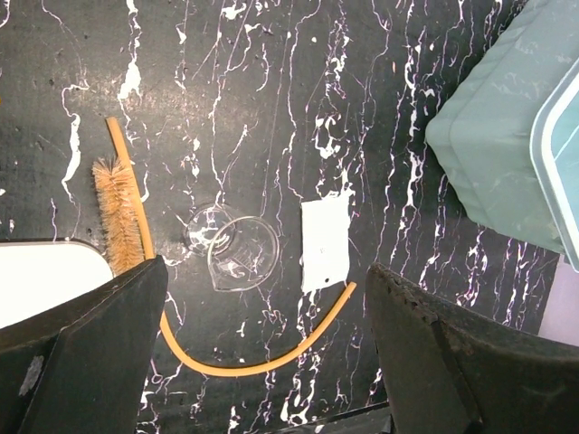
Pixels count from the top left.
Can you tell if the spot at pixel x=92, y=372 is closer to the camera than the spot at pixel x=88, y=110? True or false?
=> True
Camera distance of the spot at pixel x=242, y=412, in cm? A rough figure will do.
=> Around 41 cm
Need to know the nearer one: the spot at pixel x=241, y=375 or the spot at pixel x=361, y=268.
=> The spot at pixel x=241, y=375
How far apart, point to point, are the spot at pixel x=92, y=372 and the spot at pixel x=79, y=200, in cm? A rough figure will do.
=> Around 23 cm
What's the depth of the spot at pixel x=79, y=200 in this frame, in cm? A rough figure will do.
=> Around 28 cm
